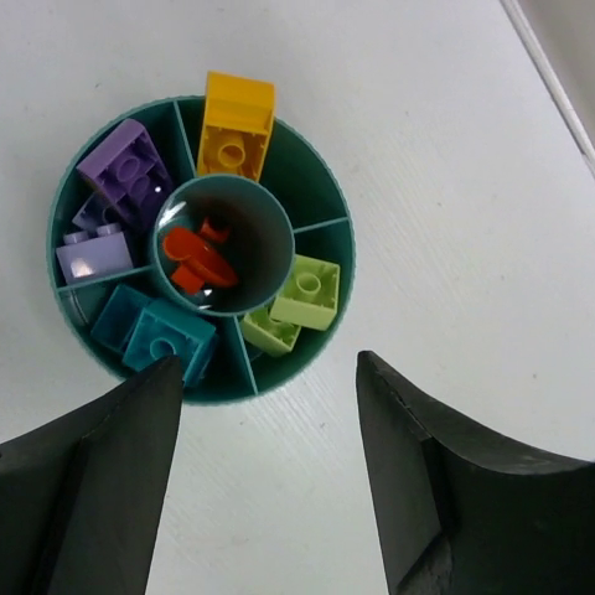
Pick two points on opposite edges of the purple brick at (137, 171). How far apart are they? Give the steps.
Actual span ≈ 3.1 cm
Endpoints: (109, 200), (157, 153)
Apparent span = √((157 − 109)² + (200 − 153)²) = 67 px
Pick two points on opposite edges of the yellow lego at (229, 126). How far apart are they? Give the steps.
Actual span ≈ 3.2 cm
Endpoints: (203, 123), (271, 131)
Apparent span = √((271 − 203)² + (131 − 123)²) = 68 px
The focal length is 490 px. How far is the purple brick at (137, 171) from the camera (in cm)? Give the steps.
Distance from the camera = focal length × actual span ÷ apparent span = 490 × 3.1 ÷ 67 = 22.7 cm
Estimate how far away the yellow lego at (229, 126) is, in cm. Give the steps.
Distance from the camera = focal length × actual span ÷ apparent span = 490 × 3.2 ÷ 68 = 23.1 cm
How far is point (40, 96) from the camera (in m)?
0.293
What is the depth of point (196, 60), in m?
0.326
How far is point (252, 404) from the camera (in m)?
0.337
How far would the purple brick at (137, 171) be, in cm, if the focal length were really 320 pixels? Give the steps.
Distance from the camera = focal length × actual span ÷ apparent span = 320 × 3.1 ÷ 67 = 14.8 cm
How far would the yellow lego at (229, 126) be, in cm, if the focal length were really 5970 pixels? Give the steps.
Distance from the camera = focal length × actual span ÷ apparent span = 5970 × 3.2 ÷ 68 = 280.9 cm
